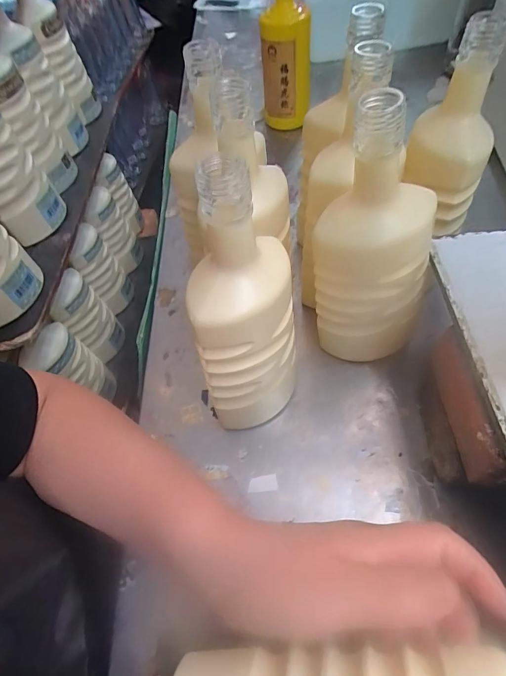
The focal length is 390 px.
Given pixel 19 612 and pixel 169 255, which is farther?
pixel 169 255

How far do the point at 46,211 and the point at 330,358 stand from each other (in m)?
0.43

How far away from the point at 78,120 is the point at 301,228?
41.9 centimetres

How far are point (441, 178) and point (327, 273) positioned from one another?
138 millimetres

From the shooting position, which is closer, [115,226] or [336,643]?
[336,643]

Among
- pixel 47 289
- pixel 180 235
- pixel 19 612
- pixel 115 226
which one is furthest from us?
pixel 115 226

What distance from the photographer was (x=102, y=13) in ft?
2.56

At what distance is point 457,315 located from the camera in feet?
1.00

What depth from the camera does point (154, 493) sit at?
9.59 inches

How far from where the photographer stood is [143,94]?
107.8 cm

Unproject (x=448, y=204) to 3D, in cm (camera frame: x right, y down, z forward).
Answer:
(18.5, -12.6, 36.5)

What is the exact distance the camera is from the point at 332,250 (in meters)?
0.30

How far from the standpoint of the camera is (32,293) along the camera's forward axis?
47.7 cm

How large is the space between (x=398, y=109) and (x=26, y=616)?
36.5 centimetres

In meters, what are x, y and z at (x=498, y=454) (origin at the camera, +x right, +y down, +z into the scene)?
(0.163, 0.077, 0.256)

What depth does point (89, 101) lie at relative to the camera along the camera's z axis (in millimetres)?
656

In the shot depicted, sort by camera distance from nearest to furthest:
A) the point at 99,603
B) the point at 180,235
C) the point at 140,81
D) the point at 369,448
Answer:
the point at 99,603 < the point at 369,448 < the point at 180,235 < the point at 140,81

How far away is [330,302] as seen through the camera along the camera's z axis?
355 millimetres

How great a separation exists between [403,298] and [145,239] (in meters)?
0.70

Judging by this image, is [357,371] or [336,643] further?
[357,371]

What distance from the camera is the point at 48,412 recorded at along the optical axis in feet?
0.98

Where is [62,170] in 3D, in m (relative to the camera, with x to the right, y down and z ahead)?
(-0.287, -0.252, 0.582)

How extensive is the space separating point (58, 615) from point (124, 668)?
79 millimetres
